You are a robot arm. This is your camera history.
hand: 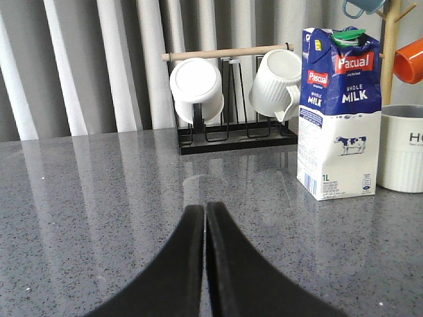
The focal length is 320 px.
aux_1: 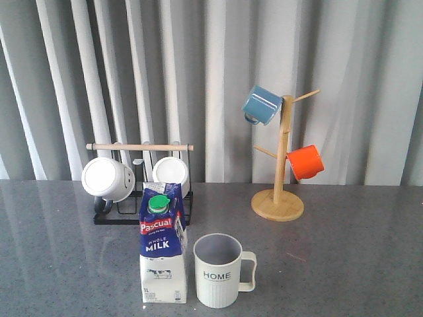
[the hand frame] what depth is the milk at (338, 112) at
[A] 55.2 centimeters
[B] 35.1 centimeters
[B]
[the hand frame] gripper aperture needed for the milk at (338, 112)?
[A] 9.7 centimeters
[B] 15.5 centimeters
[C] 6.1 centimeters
[A]
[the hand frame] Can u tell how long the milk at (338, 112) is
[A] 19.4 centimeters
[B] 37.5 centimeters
[A]
